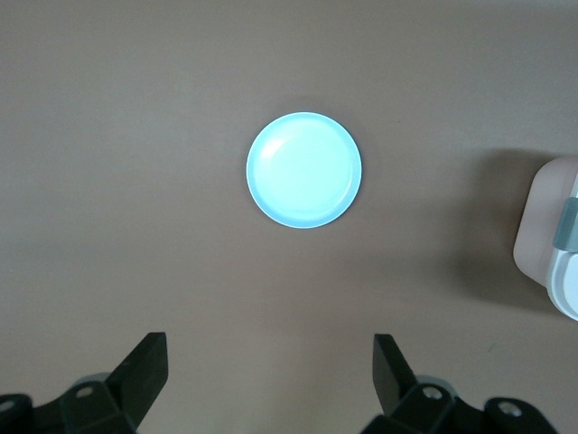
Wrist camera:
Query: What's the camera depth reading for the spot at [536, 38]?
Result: The spot at [536, 38] sits about 52.7 centimeters away.
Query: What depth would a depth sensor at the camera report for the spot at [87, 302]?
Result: Close to 64.3 centimeters.
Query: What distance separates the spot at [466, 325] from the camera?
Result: Depth: 60.2 centimeters.
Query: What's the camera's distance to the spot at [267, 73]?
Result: The camera is 56.2 centimeters from the spot at [267, 73].
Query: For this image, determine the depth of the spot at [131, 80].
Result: About 57.8 centimeters from the camera.
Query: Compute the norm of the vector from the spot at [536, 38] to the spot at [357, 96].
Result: It's about 28.0 centimeters.
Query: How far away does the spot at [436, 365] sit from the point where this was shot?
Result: The depth is 61.7 centimeters.
